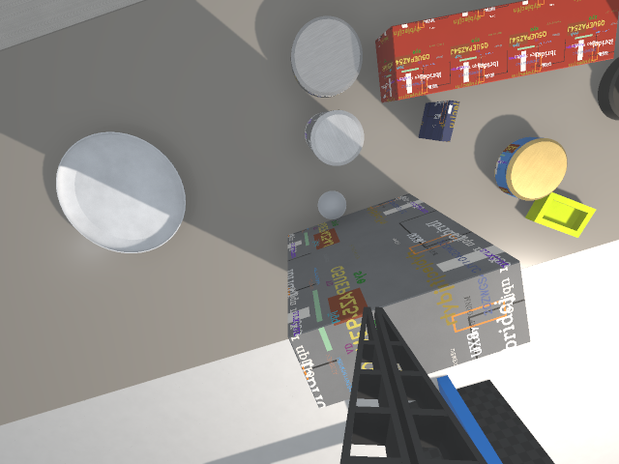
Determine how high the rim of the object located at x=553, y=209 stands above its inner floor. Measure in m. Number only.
0.011
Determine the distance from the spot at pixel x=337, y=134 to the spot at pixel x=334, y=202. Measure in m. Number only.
0.133
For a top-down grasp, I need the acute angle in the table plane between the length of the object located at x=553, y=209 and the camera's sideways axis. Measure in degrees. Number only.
20
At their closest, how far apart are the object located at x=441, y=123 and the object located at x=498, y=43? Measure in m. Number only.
0.011
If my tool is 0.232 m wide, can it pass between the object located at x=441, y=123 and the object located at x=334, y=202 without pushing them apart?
No
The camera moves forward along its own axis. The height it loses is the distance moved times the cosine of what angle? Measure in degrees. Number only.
19
